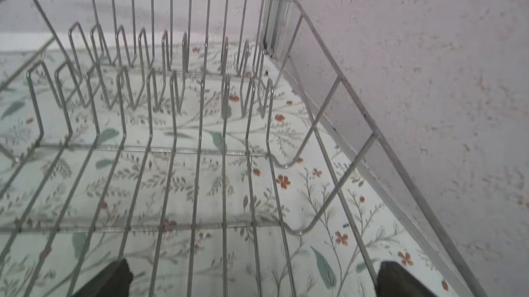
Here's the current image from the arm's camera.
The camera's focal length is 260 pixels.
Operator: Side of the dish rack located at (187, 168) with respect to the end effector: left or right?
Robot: Easy: left.
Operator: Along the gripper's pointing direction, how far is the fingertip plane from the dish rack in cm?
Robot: 17.4 cm along the approach axis.
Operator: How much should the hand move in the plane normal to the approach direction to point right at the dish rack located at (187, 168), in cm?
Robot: You'd move 7.2 cm left and 7.5 cm down.
